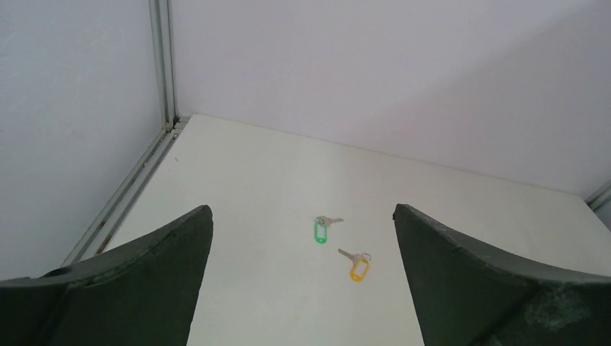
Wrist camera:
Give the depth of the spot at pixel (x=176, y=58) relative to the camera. 683 mm
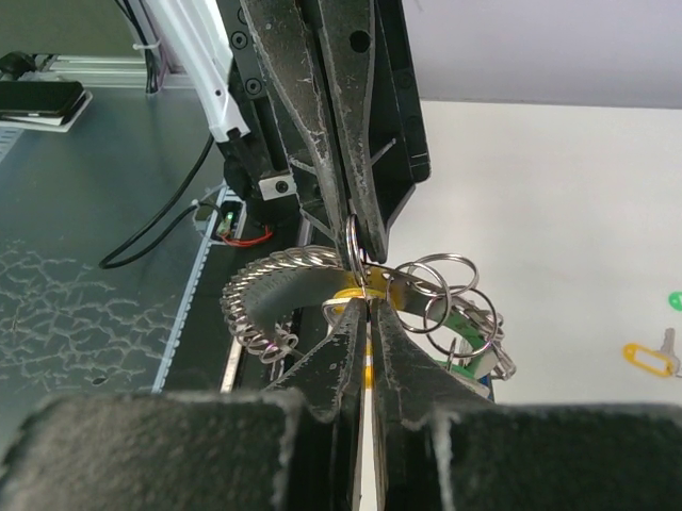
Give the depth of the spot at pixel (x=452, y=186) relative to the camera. 600 mm
